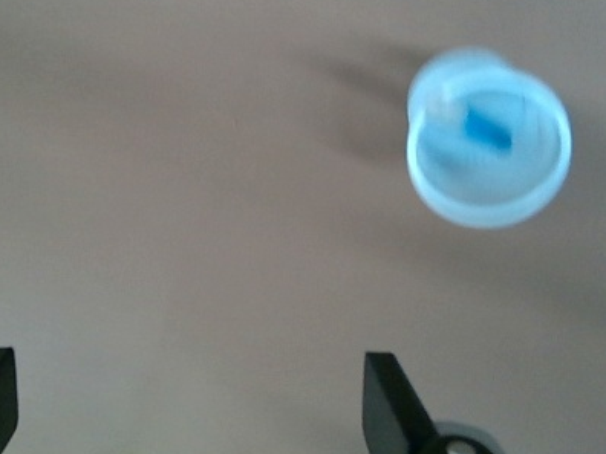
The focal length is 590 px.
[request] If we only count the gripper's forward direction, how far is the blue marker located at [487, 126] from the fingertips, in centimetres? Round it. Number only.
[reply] 26
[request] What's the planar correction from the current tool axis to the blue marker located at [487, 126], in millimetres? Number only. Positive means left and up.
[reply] (-194, 47)
